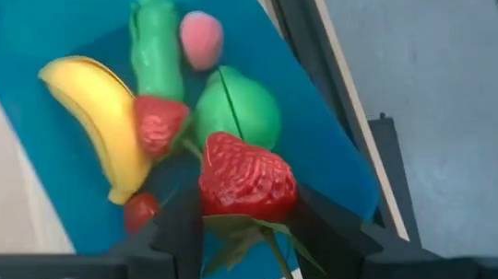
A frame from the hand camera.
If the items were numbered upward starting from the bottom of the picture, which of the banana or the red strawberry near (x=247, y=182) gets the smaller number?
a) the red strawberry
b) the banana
a) the red strawberry
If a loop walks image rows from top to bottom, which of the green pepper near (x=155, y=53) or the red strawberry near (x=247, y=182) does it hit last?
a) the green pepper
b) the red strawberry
b) the red strawberry
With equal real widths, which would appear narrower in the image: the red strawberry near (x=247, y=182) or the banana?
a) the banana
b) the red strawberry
a) the banana
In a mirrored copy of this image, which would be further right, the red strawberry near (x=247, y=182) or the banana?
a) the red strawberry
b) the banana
b) the banana
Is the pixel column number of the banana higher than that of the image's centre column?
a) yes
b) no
b) no
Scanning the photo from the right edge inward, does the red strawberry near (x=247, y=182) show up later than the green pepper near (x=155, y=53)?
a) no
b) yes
a) no
